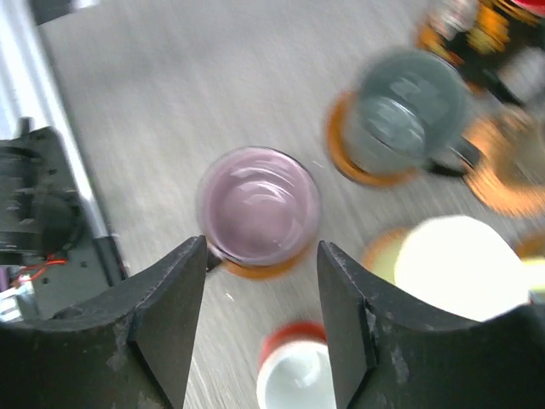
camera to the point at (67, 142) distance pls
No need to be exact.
38cm

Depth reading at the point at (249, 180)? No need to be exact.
29cm

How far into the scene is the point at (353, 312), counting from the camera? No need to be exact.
8cm

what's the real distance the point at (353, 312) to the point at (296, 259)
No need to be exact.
28cm

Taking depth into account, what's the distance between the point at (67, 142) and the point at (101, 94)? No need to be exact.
6cm

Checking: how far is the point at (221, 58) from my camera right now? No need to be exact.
40cm

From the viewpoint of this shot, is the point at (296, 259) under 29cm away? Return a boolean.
false

